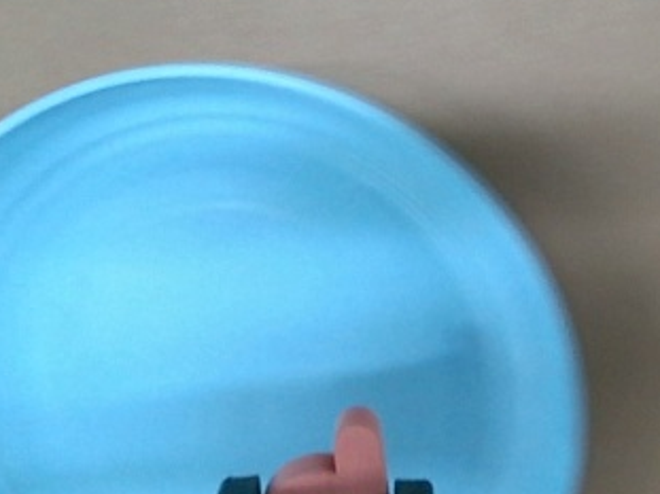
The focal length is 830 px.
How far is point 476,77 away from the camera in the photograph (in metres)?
0.227

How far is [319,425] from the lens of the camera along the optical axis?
0.250m

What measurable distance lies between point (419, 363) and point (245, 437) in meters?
0.059

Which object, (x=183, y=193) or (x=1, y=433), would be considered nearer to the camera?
(x=183, y=193)

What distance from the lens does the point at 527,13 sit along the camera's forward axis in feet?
0.725

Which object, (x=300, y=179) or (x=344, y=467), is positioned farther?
(x=300, y=179)

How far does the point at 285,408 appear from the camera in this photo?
25.1 centimetres

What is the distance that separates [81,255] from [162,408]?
0.052 m

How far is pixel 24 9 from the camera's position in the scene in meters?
0.237

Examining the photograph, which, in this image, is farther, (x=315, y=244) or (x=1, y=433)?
(x=1, y=433)

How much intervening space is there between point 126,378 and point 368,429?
4.83 inches

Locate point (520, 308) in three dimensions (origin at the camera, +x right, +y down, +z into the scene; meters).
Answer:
(0.051, 0.016, 0.219)

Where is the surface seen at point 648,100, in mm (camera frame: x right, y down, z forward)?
(89, -41, 223)

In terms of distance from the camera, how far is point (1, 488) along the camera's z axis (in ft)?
0.857

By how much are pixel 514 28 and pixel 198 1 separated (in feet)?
0.291

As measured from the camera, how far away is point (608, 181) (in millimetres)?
229

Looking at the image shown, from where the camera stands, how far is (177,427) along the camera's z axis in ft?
0.840

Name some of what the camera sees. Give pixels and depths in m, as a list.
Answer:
- mid-blue round plate (73,336): 0.253 m
